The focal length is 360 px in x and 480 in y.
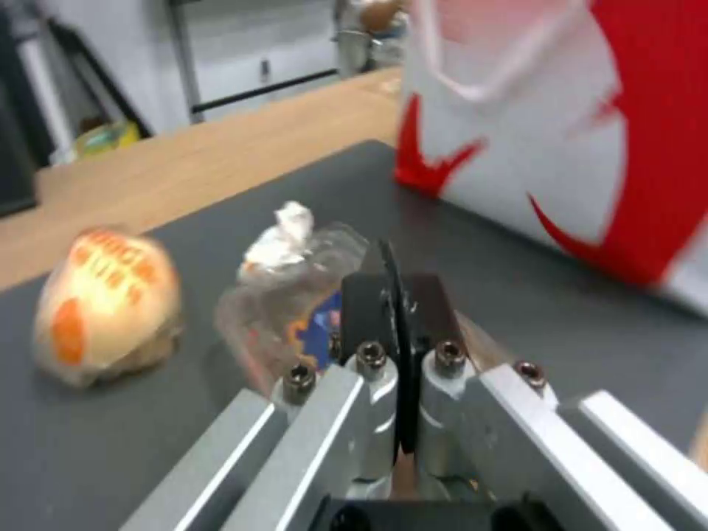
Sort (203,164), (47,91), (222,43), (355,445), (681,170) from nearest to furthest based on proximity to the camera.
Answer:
1. (355,445)
2. (681,170)
3. (203,164)
4. (47,91)
5. (222,43)

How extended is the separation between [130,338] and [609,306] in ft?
1.05

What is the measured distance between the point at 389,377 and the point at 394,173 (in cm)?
35.8

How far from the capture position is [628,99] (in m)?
0.20

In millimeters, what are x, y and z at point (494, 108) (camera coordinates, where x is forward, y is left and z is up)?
(261, -104, 87)

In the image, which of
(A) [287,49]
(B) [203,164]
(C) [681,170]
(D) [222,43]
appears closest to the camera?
(C) [681,170]

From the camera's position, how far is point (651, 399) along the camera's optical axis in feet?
0.67

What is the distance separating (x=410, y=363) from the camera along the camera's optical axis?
9.8cm

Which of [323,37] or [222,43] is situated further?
[323,37]

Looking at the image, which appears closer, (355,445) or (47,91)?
(355,445)

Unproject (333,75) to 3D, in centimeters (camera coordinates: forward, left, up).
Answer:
(336.2, 17.4, 135.4)

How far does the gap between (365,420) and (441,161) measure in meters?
0.28

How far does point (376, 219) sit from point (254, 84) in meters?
2.99

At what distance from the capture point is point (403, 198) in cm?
38.6

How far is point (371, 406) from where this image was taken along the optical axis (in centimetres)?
8.8

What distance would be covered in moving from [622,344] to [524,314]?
6.0cm

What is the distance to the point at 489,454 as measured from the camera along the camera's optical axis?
0.08 metres

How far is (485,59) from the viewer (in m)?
0.24

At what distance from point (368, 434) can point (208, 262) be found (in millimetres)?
269

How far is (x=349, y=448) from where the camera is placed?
79 mm

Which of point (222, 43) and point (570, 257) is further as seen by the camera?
point (222, 43)

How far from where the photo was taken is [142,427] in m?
0.21

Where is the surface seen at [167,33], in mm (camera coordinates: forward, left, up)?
(2415, 1253, 1193)
